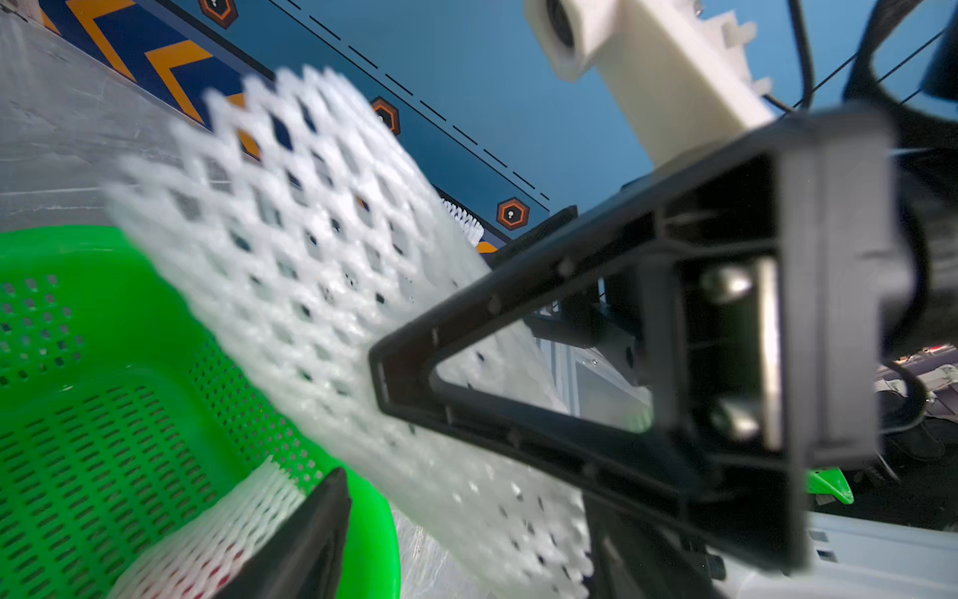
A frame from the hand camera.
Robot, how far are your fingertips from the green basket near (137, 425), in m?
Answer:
0.253 metres
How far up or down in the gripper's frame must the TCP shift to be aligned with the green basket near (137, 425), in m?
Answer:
down 0.084 metres
